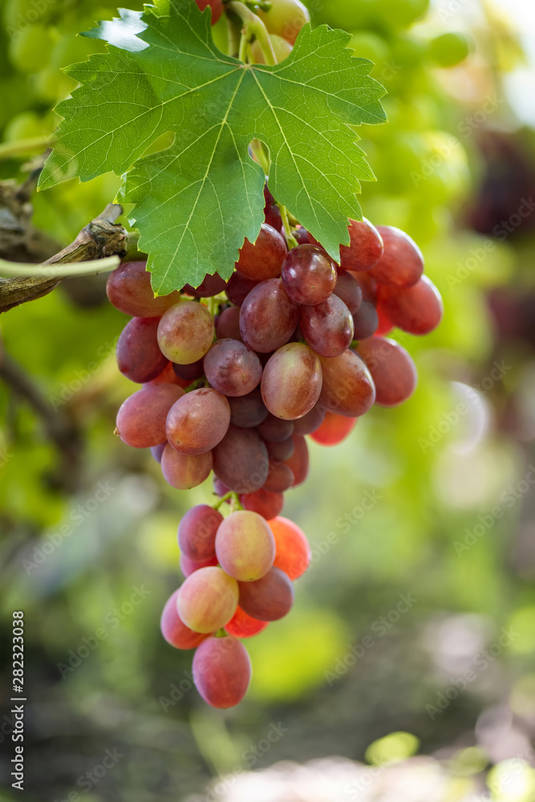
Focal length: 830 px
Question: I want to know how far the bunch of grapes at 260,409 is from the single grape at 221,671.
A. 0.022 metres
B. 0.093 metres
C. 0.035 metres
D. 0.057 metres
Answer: B

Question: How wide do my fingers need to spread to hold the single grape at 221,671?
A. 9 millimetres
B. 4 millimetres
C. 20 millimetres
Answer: C

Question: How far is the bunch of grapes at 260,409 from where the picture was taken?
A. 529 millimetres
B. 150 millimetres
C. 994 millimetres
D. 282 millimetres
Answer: D

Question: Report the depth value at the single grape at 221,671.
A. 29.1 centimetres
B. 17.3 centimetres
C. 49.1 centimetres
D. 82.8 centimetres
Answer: A

